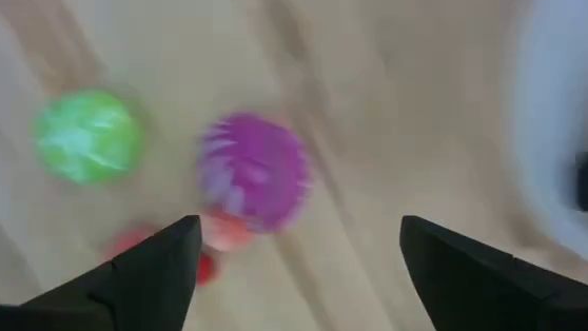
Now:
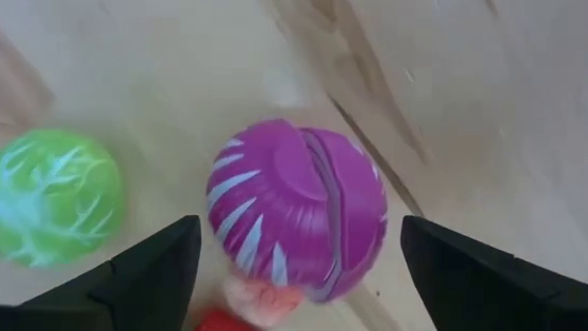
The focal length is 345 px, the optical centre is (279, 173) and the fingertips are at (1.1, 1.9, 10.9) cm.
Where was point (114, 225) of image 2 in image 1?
[132, 163]
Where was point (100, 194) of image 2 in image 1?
[126, 141]
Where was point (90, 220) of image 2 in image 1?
[117, 158]
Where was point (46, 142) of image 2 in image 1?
[96, 100]
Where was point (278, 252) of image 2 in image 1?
[238, 196]
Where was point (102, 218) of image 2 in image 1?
[125, 158]
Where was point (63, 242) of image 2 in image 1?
[98, 168]
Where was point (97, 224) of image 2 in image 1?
[122, 161]
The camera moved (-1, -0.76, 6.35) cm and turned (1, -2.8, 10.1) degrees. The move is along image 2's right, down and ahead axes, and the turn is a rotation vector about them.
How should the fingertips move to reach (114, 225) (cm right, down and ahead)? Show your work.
In image 1: (132, 163)
Lens distortion: small
With the camera's turn undone = (132, 163) rotated by (-1, 2.8, -10.1) degrees = (152, 193)
Disparity in x = 152 − 114 = 38 px
Pixels from centre = 152 − 279 = -127 px
Depth = (focal length × move right − pixels from centre × move ahead) / disparity = (345 × (-1) − (-127) × 6.35) / 38 = (-345 − (-806.45)) / 38 = 461.45 / 38 = 12.1 cm
Right of the camera = (x − centre x) × depth / focal length = (114 − 279) × 12.1 / 345 = -5.8 cm
Down from the camera = (y − centre y) × depth / focal length = (225 − 173) × 12.1 / 345 = 1.8 cm
From the fingertips = (right, down, depth) − fingertips = (-5.8, 1.8, 12.1) − (1.1, 1.9, 10.9) = (-6.9, -0.1, 1.2) cm
If I closed now, would that point be between the fingertips? no
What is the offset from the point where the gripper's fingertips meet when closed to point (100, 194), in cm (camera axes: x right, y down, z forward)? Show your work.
In image 1: (126, 141)
Lens distortion: small
With the camera's turn undone = (126, 141) rotated by (-1, 2.8, -10.1) degrees = (143, 173)
Disparity in x = 143 − 100 = 43 px
Pixels from centre = 143 − 279 = -136 px
Depth = (focal length × move right − pixels from centre × move ahead) / disparity = (345 × (-1) − (-136) × 6.35) / 43 = (-345 − (-863.6)) / 43 = 518.6 / 43 = 12.1 cm
Right of the camera = (x − centre x) × depth / focal length = (100 − 279) × 12.1 / 345 = -6.3 cm
Down from the camera = (y − centre y) × depth / focal length = (194 − 173) × 12.1 / 345 = 0.7 cm
From the fingertips = (right, down, depth) − fingertips = (-6.3, 0.7, 12.1) − (1.1, 1.9, 10.9) = (-7.4, -1.2, 1.2) cm
If I closed now, would that point be between the fingertips? no
